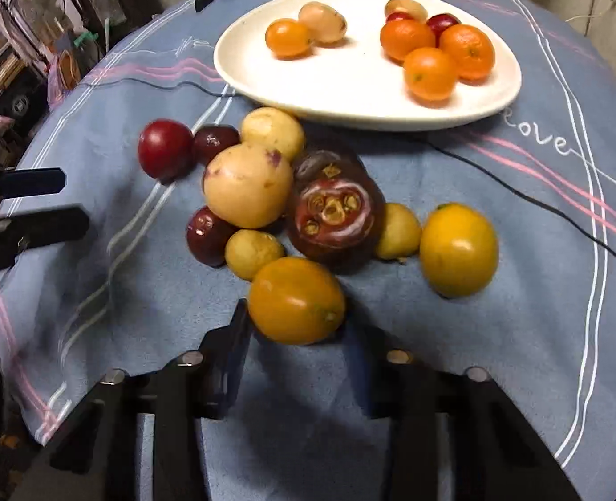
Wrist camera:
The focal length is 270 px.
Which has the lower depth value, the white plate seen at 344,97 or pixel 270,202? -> pixel 270,202
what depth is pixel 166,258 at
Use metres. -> 0.149
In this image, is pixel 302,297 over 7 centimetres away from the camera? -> Yep
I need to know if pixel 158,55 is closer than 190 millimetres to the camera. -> Nope
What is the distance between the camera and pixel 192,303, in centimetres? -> 13.7
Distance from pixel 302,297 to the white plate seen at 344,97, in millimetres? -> 142
